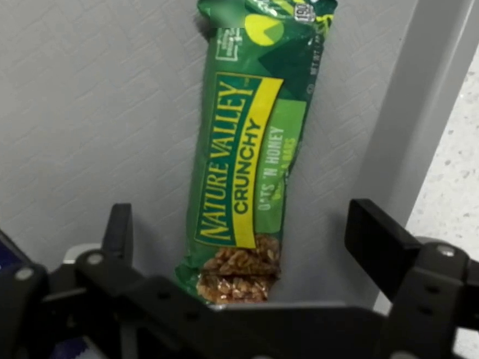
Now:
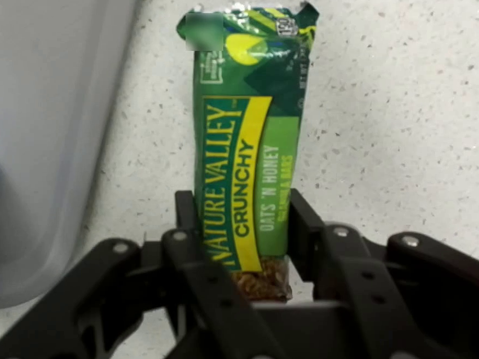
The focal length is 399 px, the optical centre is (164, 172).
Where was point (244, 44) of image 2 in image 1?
moved
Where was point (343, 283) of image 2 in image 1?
on the gripper
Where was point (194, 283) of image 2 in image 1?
on the gripper
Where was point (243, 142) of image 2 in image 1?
moved
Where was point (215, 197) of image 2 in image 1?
moved
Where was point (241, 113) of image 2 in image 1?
moved
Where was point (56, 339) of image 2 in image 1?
on the gripper
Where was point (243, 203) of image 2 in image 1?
moved
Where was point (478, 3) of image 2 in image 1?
out of view
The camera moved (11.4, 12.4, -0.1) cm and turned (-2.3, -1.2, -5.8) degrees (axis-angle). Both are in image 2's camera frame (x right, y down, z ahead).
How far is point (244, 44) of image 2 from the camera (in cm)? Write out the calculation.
Match in image 1: it moved, so can't triangulate
Estimated depth ≈ 12.9 cm
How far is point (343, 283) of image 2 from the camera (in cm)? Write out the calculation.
Match in image 1: it moves with the camera, so can't triangulate
Estimated depth ≈ 9.5 cm
